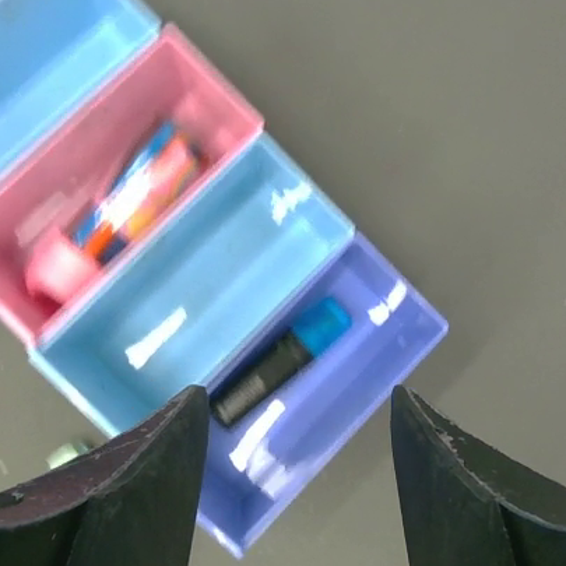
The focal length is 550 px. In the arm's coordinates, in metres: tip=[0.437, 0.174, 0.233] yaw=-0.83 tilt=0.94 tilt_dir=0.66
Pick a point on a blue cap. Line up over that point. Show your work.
Blue cap: at (322, 324)
Where the gripper would land: (267, 377)
Error right in the image ≈ 0.034 m
Error up in the image ≈ 0.034 m
Image right, in the arm's axes = (cos(yaw), sin(yaw)) = (cos(-0.83), sin(-0.83)) = (0.675, -0.738)
Image up, in the arm's axes = (-sin(yaw), cos(yaw)) = (0.738, 0.675)
Move = error right × image right + error up × image up = 0.034 × (0.675, -0.738) + 0.034 × (0.738, 0.675) = (0.048, -0.002) m
Goal = tip + move = (0.437, 0.174) + (0.048, -0.002) = (0.485, 0.172) m
Distance to move = √(0.048² + (-0.002)²) = 0.048 m
Lined up before the move (within 0.02 m)? 0.048 ≥ 0.02, so no
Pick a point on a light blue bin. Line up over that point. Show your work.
Light blue bin: at (215, 259)
Where the gripper would land: (267, 377)
Error right in the image ≈ -0.034 m
Error up in the image ≈ 0.077 m
Image right, in the arm's axes = (cos(yaw), sin(yaw)) = (cos(-0.83), sin(-0.83)) = (0.675, -0.738)
Image up, in the arm's axes = (-sin(yaw), cos(yaw)) = (0.738, 0.675)
Move = error right × image right + error up × image up = -0.034 × (0.675, -0.738) + 0.077 × (0.738, 0.675) = (0.034, 0.077) m
Goal = tip + move = (0.437, 0.174) + (0.034, 0.077) = (0.471, 0.251) m
Distance to move = √(0.034² + 0.077²) = 0.084 m
Lined up before the move (within 0.02 m)? 0.084 ≥ 0.02, so no
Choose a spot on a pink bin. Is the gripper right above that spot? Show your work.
Pink bin: at (208, 104)
Where the gripper would land: (267, 377)
Error right in the image ≈ -0.039 m
Error up in the image ≈ 0.167 m
Image right, in the arm's axes = (cos(yaw), sin(yaw)) = (cos(-0.83), sin(-0.83)) = (0.675, -0.738)
Image up, in the arm's axes = (-sin(yaw), cos(yaw)) = (0.738, 0.675)
Move = error right × image right + error up × image up = -0.039 × (0.675, -0.738) + 0.167 × (0.738, 0.675) = (0.097, 0.142) m
Goal = tip + move = (0.437, 0.174) + (0.097, 0.142) = (0.534, 0.316) m
Distance to move = √(0.097² + 0.142²) = 0.172 m
Lined up (within 0.02 m)? 0.172 ≥ 0.02, so no
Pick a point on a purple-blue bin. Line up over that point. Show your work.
Purple-blue bin: at (404, 351)
Where the gripper would land: (267, 377)
Error right in the image ≈ 0.081 m
Error up in the image ≈ 0.017 m
Image right, in the arm's axes = (cos(yaw), sin(yaw)) = (cos(-0.83), sin(-0.83)) = (0.675, -0.738)
Image up, in the arm's axes = (-sin(yaw), cos(yaw)) = (0.738, 0.675)
Move = error right × image right + error up × image up = 0.081 × (0.675, -0.738) + 0.017 × (0.738, 0.675) = (0.067, -0.048) m
Goal = tip + move = (0.437, 0.174) + (0.067, -0.048) = (0.504, 0.126) m
Distance to move = √(0.067² + (-0.048)²) = 0.082 m
Lined up before the move (within 0.02 m)? 0.082 ≥ 0.02, so no
